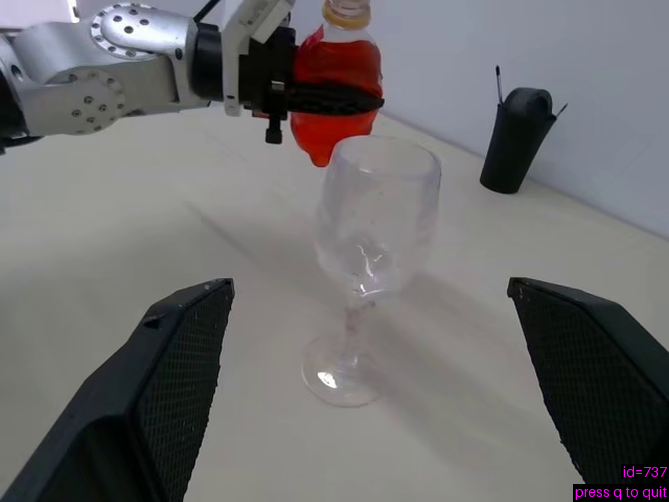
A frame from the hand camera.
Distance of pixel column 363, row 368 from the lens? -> 32.5 centimeters.
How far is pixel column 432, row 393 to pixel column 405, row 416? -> approx 3.2 centimeters
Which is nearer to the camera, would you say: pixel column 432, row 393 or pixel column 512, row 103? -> It's pixel column 432, row 393.
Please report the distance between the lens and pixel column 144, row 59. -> It's about 27.1 centimeters away.
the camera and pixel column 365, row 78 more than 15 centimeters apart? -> yes
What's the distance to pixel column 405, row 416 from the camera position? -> 29.7 centimeters.
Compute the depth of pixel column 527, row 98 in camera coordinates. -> 57.0 centimeters.
